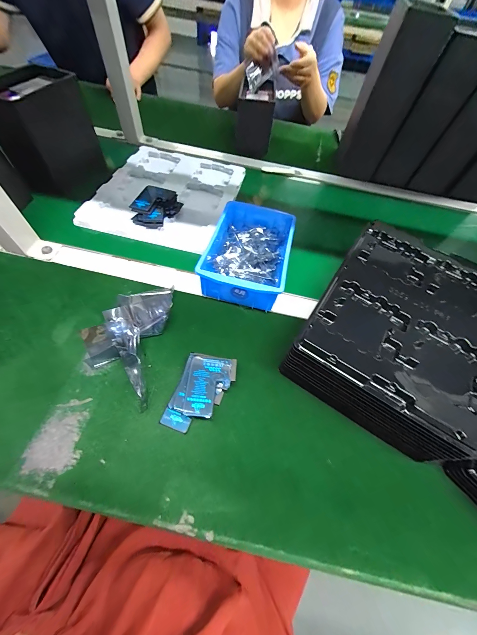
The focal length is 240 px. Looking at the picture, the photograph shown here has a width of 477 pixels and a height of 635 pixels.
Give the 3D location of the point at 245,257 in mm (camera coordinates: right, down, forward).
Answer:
(12, -100, 404)

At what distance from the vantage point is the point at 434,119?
0.554 m

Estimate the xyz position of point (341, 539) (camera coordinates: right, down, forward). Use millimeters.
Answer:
(108, 234, 255)

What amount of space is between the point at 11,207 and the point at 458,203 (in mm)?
1013

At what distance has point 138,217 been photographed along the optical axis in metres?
0.459

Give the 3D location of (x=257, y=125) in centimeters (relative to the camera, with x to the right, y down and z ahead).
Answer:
(5.2, -51.7, 65.1)

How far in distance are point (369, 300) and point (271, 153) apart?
0.677 m

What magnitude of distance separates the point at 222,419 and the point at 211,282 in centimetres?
19.1

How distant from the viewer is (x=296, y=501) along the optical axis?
0.267 m

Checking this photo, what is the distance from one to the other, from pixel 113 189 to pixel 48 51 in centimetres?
118.2

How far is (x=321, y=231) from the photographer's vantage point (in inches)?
22.62

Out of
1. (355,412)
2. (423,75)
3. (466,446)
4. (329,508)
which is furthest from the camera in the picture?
(423,75)

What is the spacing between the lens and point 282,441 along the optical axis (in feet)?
0.979

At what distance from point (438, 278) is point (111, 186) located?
2.143ft

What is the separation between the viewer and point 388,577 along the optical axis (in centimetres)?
24.0

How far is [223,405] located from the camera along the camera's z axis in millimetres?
314

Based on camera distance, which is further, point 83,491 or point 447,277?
point 447,277

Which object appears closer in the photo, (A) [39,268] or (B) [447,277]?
(B) [447,277]

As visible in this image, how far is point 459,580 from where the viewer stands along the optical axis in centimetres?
24.3

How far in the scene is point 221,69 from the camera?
0.874m

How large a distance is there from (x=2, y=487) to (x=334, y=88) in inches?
53.30

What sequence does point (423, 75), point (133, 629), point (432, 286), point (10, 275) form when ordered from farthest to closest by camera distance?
point (423, 75)
point (10, 275)
point (432, 286)
point (133, 629)

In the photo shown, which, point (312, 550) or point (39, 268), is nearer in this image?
point (312, 550)
